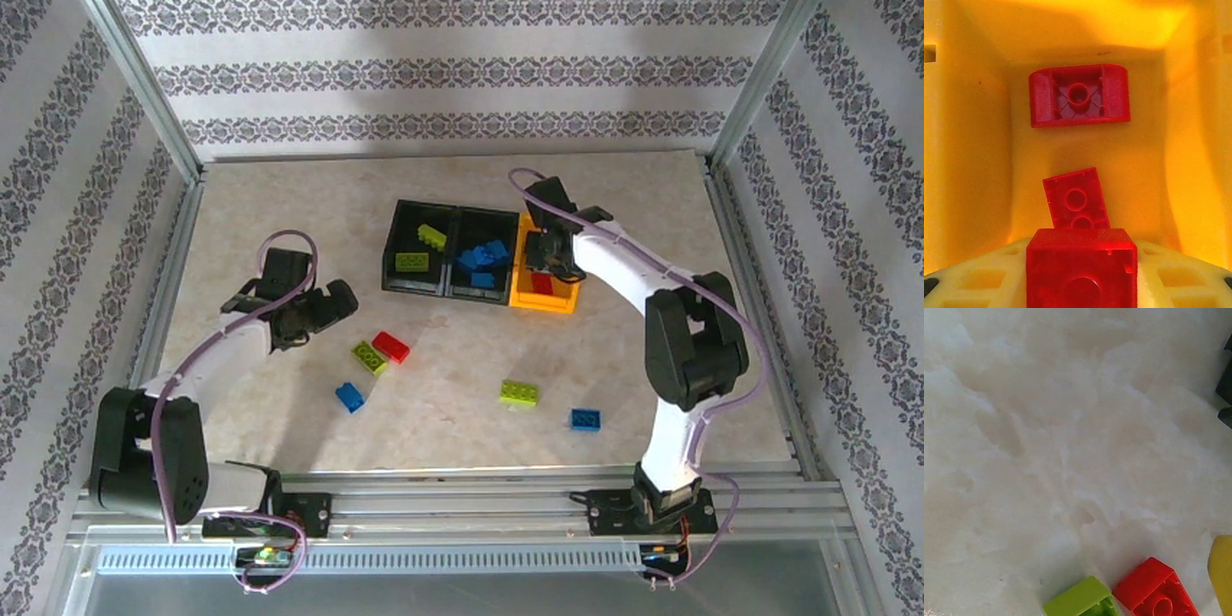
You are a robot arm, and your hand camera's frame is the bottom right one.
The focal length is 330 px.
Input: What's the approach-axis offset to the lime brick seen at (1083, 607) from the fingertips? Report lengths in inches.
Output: 1.3 inches
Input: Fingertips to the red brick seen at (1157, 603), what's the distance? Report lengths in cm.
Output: 11.5 centimeters
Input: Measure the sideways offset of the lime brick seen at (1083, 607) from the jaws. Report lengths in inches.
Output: 0.7 inches right
